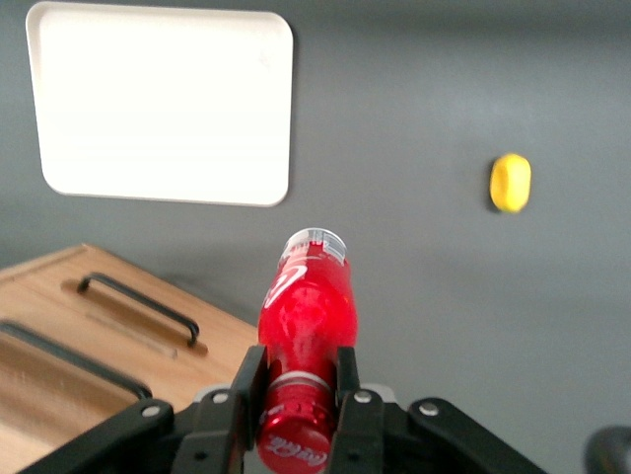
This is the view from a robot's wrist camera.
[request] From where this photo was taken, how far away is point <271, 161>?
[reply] 22.5 in
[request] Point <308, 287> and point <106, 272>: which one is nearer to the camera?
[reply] Point <308, 287>
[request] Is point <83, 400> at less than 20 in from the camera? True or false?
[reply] True
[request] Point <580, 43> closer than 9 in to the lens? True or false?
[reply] False
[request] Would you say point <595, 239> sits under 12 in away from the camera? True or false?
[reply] False
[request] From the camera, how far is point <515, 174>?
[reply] 20.6 in
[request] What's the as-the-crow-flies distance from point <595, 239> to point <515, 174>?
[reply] 7.7 in
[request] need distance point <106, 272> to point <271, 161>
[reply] 11.6 in
